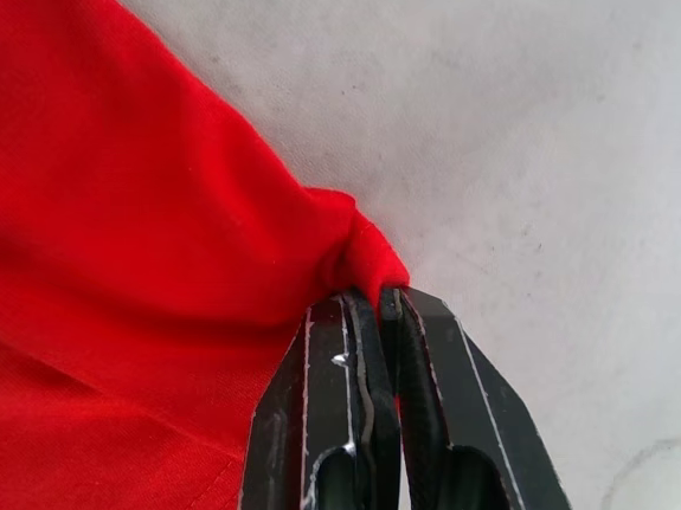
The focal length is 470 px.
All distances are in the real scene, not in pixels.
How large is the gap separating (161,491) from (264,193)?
0.219 ft

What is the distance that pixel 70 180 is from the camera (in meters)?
0.079

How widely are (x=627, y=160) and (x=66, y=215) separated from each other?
0.122 m

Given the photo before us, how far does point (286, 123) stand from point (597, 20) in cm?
7.2

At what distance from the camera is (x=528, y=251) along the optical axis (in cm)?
11.3

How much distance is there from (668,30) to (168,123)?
110 millimetres

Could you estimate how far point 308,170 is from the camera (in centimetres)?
9.6

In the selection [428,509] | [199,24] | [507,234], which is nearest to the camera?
[428,509]

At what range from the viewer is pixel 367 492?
0.061m

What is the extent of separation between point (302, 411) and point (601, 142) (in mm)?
94

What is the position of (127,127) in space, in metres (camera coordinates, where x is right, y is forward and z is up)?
(-0.037, 0.079, 0.022)

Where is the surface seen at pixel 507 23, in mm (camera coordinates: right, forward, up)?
(35, 97, 49)

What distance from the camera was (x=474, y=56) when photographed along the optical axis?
3.83 inches

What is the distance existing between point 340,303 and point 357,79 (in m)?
0.045

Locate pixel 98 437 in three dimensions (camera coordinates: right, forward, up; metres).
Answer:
(-0.049, 0.091, -0.037)

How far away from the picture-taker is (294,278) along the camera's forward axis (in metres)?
0.091

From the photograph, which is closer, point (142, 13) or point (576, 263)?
point (142, 13)

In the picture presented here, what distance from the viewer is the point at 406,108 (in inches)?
3.81

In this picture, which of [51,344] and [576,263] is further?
[576,263]

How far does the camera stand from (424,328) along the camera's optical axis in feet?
0.244

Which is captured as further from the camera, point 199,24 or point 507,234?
point 507,234

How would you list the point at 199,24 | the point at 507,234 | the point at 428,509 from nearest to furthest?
the point at 428,509 < the point at 199,24 < the point at 507,234

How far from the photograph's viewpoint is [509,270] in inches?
4.47
